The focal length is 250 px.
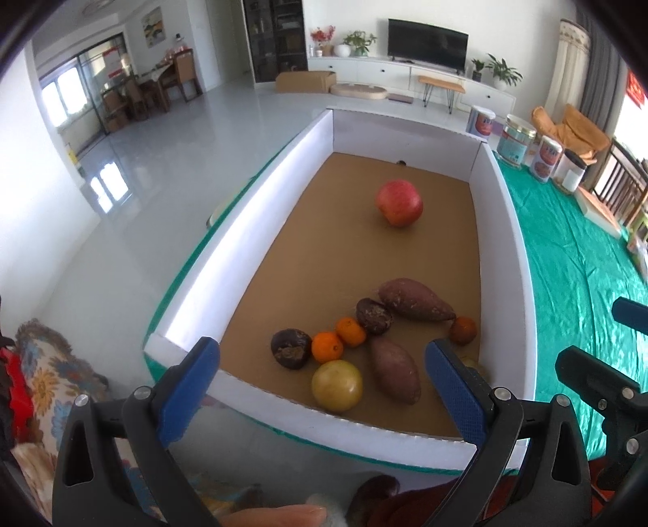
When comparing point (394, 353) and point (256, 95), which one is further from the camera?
point (256, 95)

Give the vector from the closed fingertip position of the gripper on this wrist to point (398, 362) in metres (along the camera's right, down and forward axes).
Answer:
(0.071, 0.050, 0.078)

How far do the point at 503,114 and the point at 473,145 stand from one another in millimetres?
2658

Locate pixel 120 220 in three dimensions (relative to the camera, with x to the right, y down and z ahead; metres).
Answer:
(-1.437, -0.347, 1.353)

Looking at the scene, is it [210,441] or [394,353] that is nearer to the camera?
[394,353]

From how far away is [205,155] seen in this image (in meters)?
1.678

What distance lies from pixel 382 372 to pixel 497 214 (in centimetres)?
24.5

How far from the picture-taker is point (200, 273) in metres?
0.200

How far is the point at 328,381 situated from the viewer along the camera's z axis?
0.643ft

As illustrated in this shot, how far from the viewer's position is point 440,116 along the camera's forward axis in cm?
183.4

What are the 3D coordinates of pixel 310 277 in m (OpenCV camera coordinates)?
(-0.013, 0.011, 0.303)

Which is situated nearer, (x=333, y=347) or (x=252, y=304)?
(x=333, y=347)

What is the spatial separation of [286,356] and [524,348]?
219 millimetres

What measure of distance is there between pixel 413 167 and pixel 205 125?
247.8 cm

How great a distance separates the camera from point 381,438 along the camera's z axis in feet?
0.396

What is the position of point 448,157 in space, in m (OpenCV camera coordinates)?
(0.236, -0.205, 0.386)

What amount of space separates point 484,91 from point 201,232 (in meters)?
2.920

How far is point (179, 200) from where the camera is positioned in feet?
4.559

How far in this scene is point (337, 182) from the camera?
40.7 cm

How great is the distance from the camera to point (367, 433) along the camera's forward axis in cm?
12.3

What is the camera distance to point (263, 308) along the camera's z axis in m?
0.283

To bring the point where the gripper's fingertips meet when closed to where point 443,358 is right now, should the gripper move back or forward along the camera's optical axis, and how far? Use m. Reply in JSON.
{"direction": "back", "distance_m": 0.043}

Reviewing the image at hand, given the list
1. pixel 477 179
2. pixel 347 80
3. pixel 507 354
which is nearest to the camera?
pixel 507 354

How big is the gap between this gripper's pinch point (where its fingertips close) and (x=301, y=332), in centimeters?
11.7

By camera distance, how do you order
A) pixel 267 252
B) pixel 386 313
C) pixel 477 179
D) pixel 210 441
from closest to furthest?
1. pixel 386 313
2. pixel 267 252
3. pixel 477 179
4. pixel 210 441

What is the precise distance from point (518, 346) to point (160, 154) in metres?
2.662

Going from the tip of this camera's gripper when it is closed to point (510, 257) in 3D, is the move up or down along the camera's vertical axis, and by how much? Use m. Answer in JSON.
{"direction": "up", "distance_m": 0.047}
